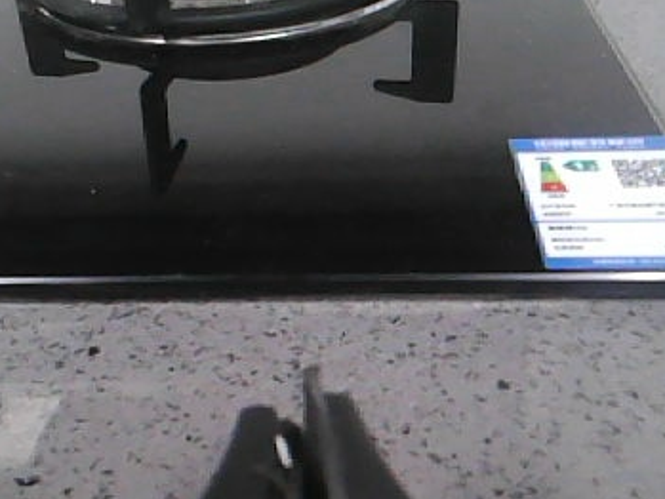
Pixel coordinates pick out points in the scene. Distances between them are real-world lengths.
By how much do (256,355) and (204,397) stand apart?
0.017 m

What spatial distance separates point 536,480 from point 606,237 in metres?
0.078

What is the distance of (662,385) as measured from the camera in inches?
8.05

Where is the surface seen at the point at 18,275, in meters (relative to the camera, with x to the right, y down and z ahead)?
(-0.079, 0.006, 0.233)

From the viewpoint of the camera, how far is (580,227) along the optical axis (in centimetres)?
24.2

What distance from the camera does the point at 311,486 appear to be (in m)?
0.097

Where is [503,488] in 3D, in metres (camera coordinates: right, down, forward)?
(0.032, 0.045, 0.182)

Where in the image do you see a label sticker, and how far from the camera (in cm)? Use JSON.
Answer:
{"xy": [616, 200], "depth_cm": 25.1}

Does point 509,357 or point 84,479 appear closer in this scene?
point 84,479

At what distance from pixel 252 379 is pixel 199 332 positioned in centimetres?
2.2

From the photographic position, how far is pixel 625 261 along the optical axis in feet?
0.750

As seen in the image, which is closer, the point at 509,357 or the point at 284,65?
the point at 509,357

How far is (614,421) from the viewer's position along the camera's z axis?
0.196 metres

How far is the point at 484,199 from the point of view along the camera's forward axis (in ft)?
0.837

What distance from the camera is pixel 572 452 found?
0.620ft

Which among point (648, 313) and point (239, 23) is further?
point (239, 23)

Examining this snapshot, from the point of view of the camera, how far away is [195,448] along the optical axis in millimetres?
191
